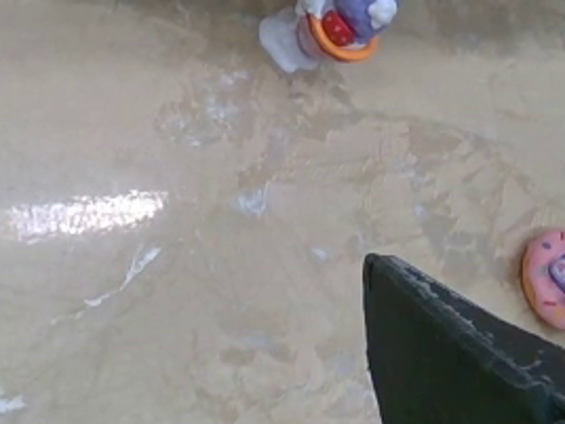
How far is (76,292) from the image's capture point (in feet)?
1.21

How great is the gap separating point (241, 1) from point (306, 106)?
0.07m

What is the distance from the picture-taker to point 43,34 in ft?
1.26

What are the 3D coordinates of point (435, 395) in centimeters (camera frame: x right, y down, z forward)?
(2.0, 2.4, 11.5)

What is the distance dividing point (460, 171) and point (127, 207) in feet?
0.72

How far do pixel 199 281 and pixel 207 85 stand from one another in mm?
103

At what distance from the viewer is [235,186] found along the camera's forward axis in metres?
0.42

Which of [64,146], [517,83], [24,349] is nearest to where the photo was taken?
[24,349]

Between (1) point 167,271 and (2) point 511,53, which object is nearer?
(1) point 167,271

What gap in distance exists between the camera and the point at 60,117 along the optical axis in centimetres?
38.0

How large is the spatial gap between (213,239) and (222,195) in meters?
0.02

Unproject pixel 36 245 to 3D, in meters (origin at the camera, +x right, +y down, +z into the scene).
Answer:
(-0.111, 0.015, 0.362)

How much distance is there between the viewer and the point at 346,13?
41.0cm

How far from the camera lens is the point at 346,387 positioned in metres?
0.44

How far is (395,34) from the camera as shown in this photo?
509mm

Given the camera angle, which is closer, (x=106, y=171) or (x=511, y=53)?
(x=106, y=171)

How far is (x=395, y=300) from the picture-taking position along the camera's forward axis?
133mm

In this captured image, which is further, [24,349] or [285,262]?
[285,262]

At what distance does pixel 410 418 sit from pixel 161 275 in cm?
27.5

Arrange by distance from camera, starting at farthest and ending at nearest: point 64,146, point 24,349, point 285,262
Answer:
point 285,262 → point 64,146 → point 24,349

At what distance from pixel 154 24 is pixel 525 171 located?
0.26 m

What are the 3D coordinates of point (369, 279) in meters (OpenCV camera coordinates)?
(0.015, 0.011, 0.149)

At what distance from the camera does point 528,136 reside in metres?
0.55
